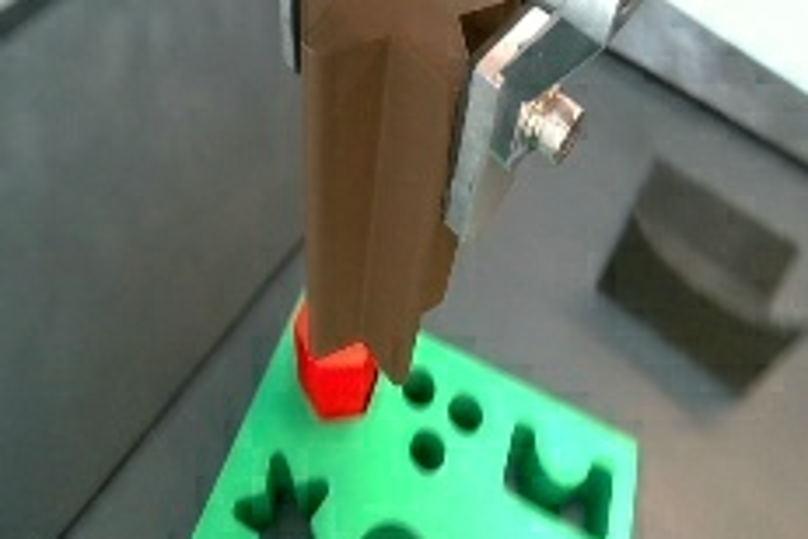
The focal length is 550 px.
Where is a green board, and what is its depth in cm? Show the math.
Location: (512, 509)
Opposite edges: (211, 500), (634, 500)
Apparent size = 634 - 211 = 423 px
Actual size ~ 25.1 cm
Depth = focal length * actual size / apparent size = 550 * 25.1 / 423 = 32.6 cm
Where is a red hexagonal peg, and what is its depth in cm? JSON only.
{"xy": [341, 383], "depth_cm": 31.6}
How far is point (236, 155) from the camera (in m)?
0.429
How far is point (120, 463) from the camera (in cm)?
37.7
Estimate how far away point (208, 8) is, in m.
0.416
